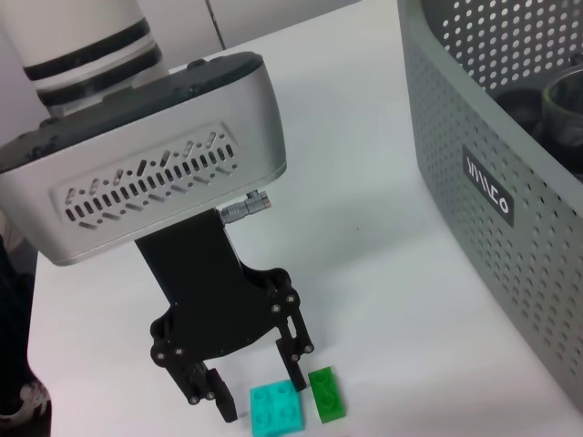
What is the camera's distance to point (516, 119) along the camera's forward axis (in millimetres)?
472

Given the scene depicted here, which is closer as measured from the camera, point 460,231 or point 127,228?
point 127,228

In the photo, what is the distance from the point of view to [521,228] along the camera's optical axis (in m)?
0.283

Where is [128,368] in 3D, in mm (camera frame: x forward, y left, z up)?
(407, 123, -108)

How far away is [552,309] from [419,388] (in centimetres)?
9.9

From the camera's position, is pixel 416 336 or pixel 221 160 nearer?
pixel 221 160

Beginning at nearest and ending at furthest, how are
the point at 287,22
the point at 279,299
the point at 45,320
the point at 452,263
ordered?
the point at 279,299 → the point at 452,263 → the point at 45,320 → the point at 287,22

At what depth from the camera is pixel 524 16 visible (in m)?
0.443

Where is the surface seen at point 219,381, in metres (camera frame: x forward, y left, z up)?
(0.327, 0.046, -0.094)

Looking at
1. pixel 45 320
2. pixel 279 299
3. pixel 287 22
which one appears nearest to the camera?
pixel 279 299

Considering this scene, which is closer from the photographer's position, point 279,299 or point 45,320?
point 279,299

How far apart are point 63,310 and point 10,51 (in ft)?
1.313

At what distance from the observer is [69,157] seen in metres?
0.196

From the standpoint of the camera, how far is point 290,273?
1.415 feet

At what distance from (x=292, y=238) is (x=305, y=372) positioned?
123 millimetres

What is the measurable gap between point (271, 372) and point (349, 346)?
0.182 feet

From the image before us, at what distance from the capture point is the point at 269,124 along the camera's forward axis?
0.212 metres

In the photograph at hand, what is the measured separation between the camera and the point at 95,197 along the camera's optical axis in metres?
0.206

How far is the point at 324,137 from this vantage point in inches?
21.27

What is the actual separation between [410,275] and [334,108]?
0.761 ft

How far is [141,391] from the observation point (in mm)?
390

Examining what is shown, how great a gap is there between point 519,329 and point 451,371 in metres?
0.049

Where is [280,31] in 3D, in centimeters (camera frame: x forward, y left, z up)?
(71.8, 2.2, 24.6)
